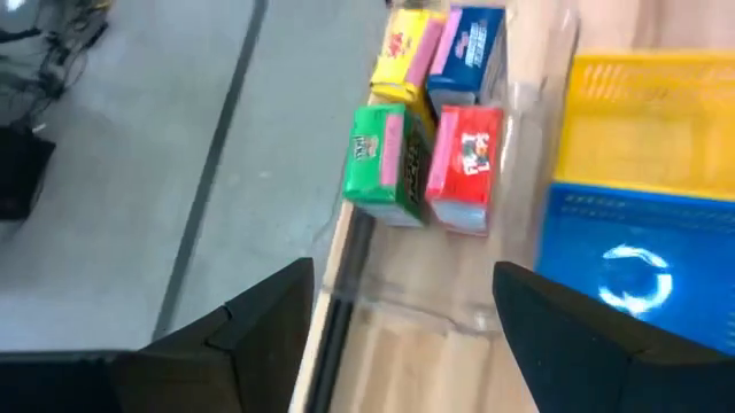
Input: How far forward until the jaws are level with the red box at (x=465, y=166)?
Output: Roughly 14.5 cm.
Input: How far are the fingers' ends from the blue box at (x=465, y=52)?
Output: Roughly 20.7 cm.
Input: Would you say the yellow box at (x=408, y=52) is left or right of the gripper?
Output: Right.
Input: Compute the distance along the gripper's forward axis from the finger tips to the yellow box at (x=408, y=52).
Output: Roughly 20.4 cm.
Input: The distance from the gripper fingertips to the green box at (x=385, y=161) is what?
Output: Roughly 16.7 cm.
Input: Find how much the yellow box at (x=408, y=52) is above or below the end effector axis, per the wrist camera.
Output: Up by 7.2 cm.
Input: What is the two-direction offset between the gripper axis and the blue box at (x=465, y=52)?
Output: Right by 5.6 cm / up by 7.1 cm.
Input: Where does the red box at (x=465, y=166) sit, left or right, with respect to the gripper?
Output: Right.
